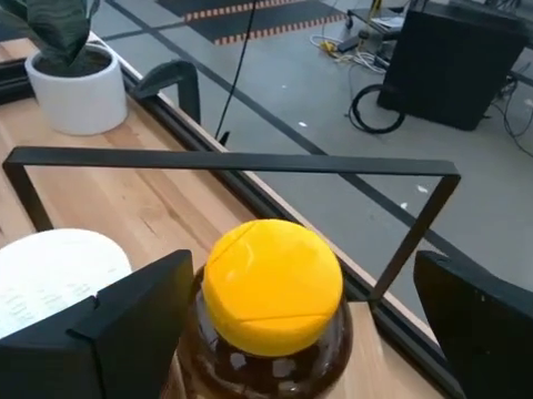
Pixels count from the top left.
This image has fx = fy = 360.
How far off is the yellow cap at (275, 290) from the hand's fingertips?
about 0.6 inches
